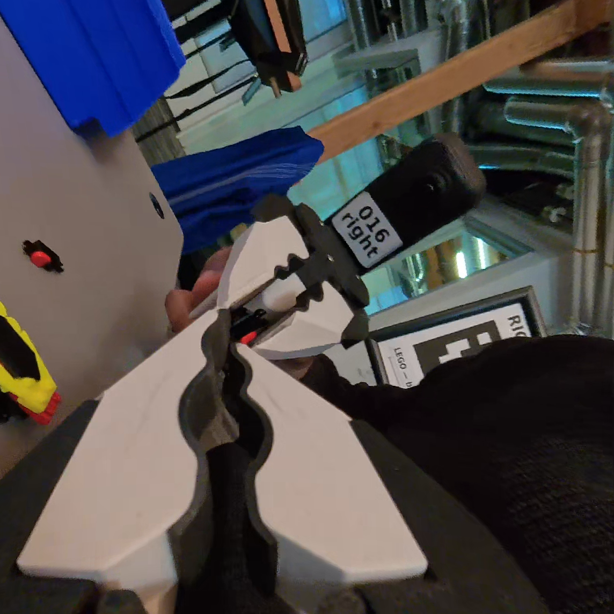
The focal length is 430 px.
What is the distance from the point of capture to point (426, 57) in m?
4.013

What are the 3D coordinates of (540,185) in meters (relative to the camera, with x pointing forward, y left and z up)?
(3.653, -1.647, 0.819)

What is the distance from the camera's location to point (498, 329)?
34.53 inches

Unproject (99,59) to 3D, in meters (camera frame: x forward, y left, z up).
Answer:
(0.336, 0.159, 0.182)

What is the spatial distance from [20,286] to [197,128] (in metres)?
5.364

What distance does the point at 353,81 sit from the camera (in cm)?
551.0

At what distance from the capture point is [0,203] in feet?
0.688

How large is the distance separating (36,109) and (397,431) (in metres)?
0.340

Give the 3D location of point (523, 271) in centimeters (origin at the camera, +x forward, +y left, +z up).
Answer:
(312.1, -134.9, 18.1)

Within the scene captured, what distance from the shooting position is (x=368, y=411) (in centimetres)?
36.2

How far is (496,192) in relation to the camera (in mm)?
4139

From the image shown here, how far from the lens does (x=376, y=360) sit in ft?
2.875

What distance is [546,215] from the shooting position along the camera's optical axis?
3.439 m

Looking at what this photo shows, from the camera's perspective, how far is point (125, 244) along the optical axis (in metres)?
0.366

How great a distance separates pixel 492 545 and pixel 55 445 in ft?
0.262
